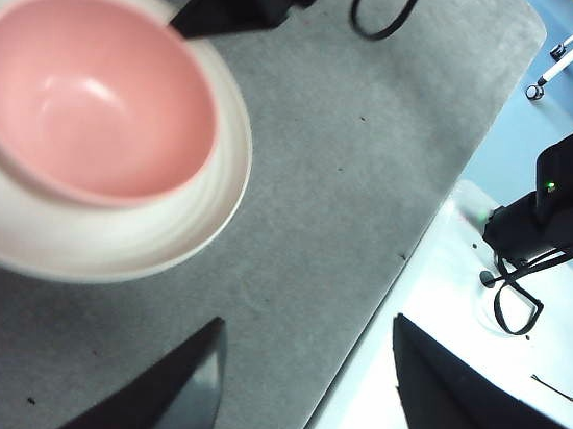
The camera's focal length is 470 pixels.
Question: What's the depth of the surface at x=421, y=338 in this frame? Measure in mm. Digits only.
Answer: 103

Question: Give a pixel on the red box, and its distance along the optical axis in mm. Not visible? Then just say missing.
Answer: missing

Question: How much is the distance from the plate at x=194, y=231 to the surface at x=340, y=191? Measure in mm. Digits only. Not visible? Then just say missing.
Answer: 203

